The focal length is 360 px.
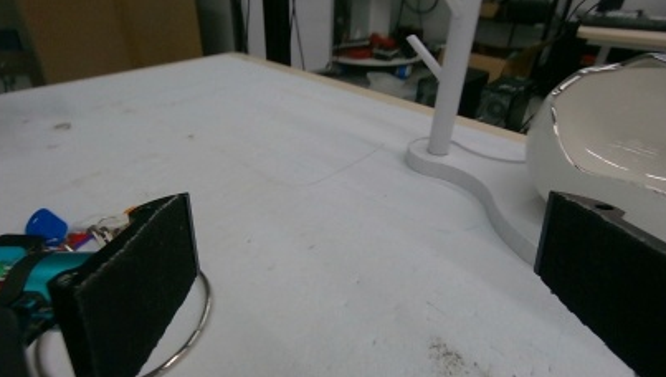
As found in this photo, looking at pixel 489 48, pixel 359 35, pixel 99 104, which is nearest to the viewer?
pixel 99 104

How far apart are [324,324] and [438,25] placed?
9.916 ft

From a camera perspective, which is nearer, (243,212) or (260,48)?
(243,212)

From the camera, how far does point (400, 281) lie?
22.2 cm

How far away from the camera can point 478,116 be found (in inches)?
65.63

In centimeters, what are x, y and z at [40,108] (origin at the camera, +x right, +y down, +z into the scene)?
(-37.9, -10.4, 45.6)

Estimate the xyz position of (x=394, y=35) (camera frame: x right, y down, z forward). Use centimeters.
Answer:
(49.2, -123.1, 290.2)

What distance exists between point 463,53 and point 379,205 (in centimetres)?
14.2

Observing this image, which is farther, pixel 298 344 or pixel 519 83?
pixel 519 83

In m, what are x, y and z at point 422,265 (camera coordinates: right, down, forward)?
(0.058, 0.050, 0.236)

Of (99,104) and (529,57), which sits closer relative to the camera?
(99,104)

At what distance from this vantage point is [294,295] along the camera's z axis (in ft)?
0.69

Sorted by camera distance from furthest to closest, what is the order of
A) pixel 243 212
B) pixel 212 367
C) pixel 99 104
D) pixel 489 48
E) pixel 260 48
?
pixel 489 48
pixel 260 48
pixel 99 104
pixel 243 212
pixel 212 367

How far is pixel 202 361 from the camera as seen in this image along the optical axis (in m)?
0.17

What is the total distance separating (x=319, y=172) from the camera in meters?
0.33

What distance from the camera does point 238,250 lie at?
242 mm

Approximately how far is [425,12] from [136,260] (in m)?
3.13

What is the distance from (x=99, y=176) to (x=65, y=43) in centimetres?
172.6

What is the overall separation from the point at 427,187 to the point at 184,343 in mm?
223

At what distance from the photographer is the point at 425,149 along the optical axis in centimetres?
35.1

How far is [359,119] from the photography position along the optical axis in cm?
44.2

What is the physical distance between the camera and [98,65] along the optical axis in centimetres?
168.1

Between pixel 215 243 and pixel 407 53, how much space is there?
2833 millimetres
